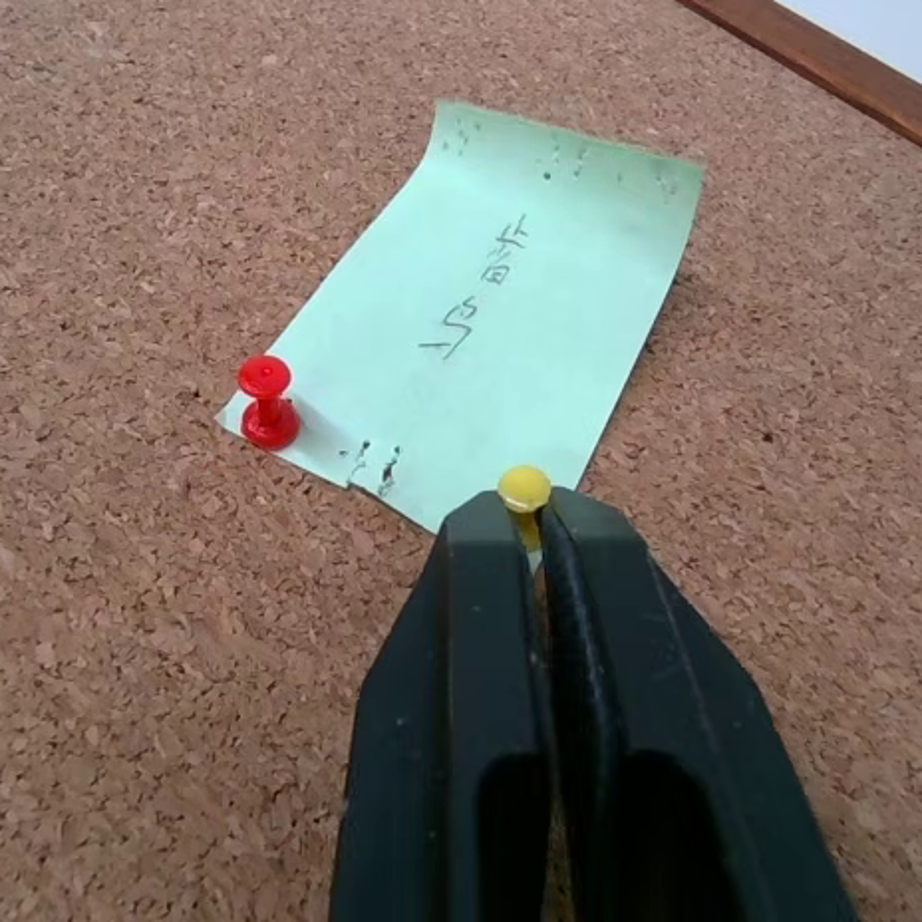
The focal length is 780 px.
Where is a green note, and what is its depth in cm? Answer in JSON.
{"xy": [505, 324], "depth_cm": 12.8}
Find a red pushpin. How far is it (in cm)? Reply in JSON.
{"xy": [269, 396], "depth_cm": 10.2}
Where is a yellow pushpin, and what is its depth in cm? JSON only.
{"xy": [523, 493], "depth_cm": 9.6}
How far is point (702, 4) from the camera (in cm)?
18.9
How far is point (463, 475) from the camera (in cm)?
11.2
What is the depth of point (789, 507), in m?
0.116
